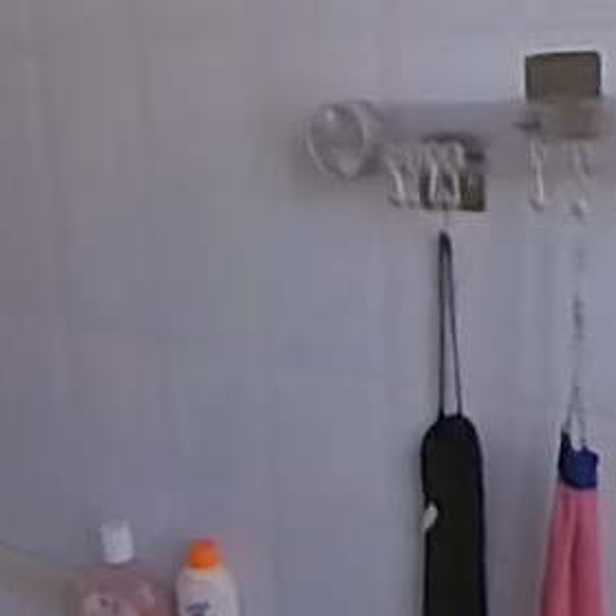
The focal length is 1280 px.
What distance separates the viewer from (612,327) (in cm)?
95.6

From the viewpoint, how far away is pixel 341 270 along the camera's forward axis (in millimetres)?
1147

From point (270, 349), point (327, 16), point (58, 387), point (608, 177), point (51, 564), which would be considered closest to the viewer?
point (608, 177)

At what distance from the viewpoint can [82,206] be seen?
4.453ft

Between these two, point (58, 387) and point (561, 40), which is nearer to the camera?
point (561, 40)

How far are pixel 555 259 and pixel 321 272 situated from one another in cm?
24.6

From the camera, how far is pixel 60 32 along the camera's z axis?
1.321 m

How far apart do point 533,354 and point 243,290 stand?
0.321 m

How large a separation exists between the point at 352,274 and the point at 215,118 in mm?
207

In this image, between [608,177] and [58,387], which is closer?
[608,177]

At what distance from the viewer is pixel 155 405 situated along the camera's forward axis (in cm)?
135.4

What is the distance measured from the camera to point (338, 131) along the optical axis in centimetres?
106.2

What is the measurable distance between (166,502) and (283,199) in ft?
1.235

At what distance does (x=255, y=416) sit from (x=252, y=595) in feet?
0.596

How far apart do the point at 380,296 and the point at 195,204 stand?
237 mm

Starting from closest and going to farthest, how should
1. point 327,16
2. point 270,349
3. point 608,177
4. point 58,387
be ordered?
point 608,177
point 327,16
point 270,349
point 58,387

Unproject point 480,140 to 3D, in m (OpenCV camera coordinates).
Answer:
(0.134, -0.130, 1.018)

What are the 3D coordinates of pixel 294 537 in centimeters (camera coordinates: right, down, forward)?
(-1.3, 22.5, 124.2)

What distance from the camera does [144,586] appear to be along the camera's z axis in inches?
52.83

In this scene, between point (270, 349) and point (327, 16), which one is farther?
point (270, 349)

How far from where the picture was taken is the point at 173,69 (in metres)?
1.230

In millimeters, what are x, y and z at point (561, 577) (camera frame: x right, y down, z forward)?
(202, 214, 1006)

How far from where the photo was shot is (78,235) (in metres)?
1.370
